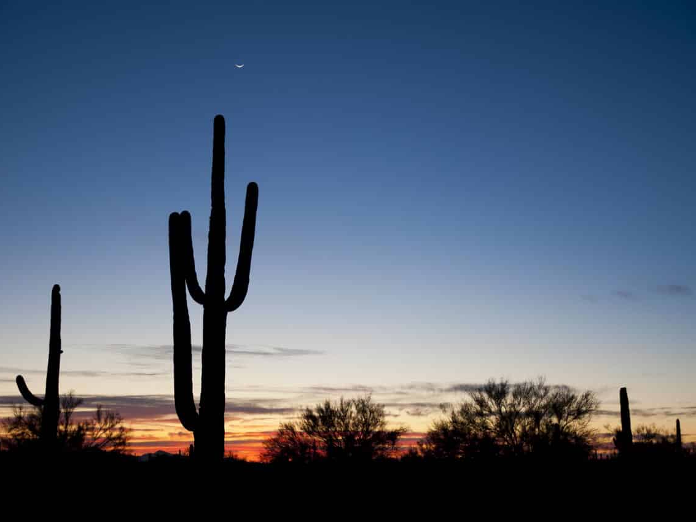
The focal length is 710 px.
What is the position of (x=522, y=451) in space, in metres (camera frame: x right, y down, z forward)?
(9.39, 10.28, 38.73)

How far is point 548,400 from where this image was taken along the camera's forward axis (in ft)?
134

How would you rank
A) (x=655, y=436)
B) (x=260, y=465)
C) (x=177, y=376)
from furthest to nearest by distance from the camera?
(x=655, y=436)
(x=260, y=465)
(x=177, y=376)

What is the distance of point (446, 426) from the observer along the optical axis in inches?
1614

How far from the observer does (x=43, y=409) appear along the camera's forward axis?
1905 centimetres

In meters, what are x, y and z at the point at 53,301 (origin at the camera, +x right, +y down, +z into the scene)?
(-7.98, 1.11, 19.16)

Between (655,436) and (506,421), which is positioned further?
(655,436)

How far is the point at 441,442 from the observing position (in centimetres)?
4038

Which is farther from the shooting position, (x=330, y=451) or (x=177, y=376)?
(x=330, y=451)

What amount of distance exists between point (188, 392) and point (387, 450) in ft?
110

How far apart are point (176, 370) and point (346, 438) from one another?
33315 mm

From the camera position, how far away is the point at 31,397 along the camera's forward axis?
63.8 ft

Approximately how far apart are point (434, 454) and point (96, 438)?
18.0m

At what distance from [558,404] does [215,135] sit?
32975 mm

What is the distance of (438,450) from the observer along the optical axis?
131 ft

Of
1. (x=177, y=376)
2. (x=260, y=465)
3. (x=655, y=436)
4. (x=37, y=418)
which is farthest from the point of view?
(x=655, y=436)

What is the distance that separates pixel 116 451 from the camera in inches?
1335

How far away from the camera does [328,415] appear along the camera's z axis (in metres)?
43.8

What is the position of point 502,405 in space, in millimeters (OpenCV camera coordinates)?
(8714, 8179, 40620)

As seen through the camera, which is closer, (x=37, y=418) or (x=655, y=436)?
(x=37, y=418)

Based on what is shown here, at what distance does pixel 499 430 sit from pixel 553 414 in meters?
3.32

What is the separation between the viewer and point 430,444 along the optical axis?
41.2 metres

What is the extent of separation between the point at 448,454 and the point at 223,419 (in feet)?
97.0
